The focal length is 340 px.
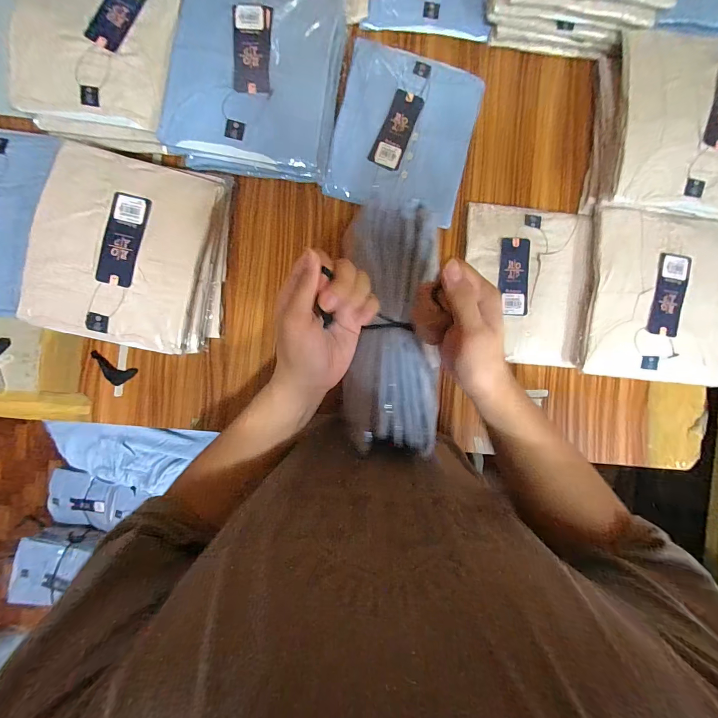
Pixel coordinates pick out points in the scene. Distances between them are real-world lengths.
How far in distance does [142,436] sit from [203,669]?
31.37 inches

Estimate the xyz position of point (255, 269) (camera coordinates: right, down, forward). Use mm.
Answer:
(-164, -142, 541)

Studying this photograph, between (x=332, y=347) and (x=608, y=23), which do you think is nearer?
(x=332, y=347)

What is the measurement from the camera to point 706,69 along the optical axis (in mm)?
473

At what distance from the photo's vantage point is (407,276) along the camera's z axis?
13.65 inches

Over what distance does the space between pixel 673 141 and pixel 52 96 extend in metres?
0.84

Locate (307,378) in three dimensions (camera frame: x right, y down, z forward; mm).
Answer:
(-47, 18, 308)

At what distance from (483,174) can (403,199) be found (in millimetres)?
142

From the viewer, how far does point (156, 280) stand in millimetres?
450

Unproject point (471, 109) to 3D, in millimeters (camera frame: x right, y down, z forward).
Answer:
(175, -389, 531)

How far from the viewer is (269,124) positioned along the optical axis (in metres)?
0.45

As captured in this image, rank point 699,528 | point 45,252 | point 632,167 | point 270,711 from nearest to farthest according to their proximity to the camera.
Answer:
point 270,711
point 45,252
point 632,167
point 699,528

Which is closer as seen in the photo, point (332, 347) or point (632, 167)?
point (332, 347)

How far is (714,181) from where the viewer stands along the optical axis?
1.568ft

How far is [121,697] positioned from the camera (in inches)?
6.27

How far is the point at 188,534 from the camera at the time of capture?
0.31m

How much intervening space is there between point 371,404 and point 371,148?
40.8cm

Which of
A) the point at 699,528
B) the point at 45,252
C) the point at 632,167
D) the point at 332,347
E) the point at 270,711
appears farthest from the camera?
the point at 699,528

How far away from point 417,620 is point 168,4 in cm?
72.1

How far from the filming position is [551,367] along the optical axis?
0.56 metres

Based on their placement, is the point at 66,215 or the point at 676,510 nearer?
the point at 66,215

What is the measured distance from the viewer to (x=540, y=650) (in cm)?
16.6

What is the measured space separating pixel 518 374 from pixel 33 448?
5.664 ft
